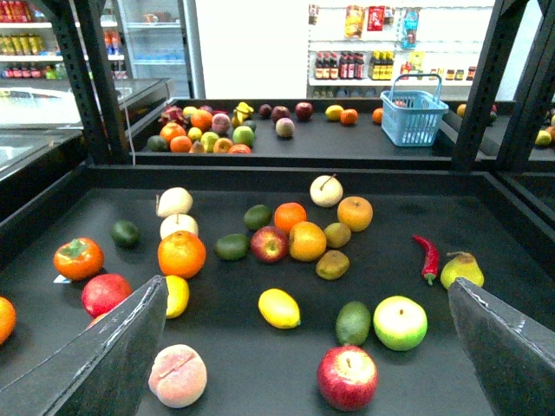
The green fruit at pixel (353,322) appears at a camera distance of 57.1 cm.
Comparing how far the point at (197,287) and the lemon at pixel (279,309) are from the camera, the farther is the point at (197,287).
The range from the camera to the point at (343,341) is 56.6 cm.
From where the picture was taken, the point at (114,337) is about 7.4 cm away.
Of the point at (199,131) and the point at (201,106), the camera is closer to the point at (199,131).
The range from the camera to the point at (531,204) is 86.0 cm.
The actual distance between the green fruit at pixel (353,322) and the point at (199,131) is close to 110.5 cm.
